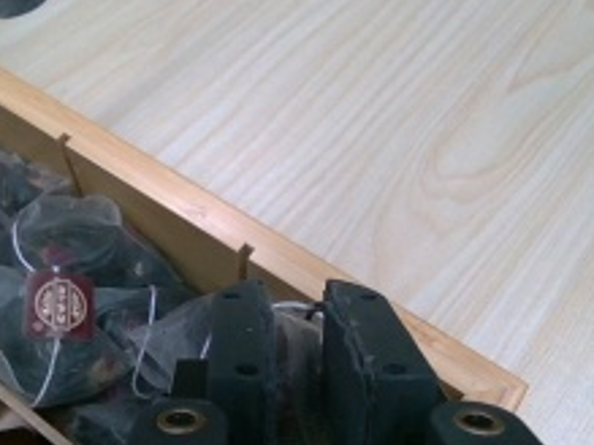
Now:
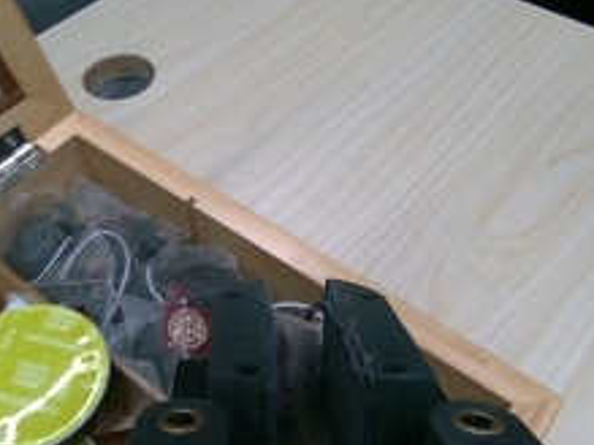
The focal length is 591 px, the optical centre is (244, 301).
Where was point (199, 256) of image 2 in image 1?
[71, 210]
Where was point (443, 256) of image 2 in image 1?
[388, 200]
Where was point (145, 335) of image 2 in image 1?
[6, 315]
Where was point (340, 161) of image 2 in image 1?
[270, 89]
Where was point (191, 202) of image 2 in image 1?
[64, 140]
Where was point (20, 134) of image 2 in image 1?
out of view
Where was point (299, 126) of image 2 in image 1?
[223, 48]
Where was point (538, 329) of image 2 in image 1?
[495, 284]
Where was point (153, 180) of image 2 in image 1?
[16, 113]
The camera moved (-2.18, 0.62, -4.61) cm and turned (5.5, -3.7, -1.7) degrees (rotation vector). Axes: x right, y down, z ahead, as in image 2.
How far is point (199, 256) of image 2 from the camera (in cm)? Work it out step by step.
Same point in image 1: (71, 210)
Lens distortion: small
Corrected for the turn = (71, 210) rotated by (-5.5, 3.7, 1.7) degrees = (115, 264)
Shift in x = 115 − 199 = -84 px
Pixels from centre = 115 − 244 = -129 px
Depth = (focal length × move right − pixels from centre × move ahead) / shift = (591 × (-2.18) − (-129) × (-4.61)) / (-84) = (-1288.38 − 594.69) / (-84) = -1883.07 / (-84) = 22.4 cm
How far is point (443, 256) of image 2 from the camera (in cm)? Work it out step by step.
Same point in image 1: (388, 200)
Lens distortion: small
Corrected for the turn = (388, 200) rotated by (-5.5, 3.7, 1.7) degrees = (429, 261)
Shift in x = 429 − 443 = -14 px
Pixels from centre = 429 − 244 = 185 px
Depth = (focal length × move right − pixels from centre × move ahead) / shift = (591 × (-2.18) − 185 × (-4.61)) / (-14) = (-1288.38 − (-852.85)) / (-14) = -435.53 / (-14) = 31.1 cm
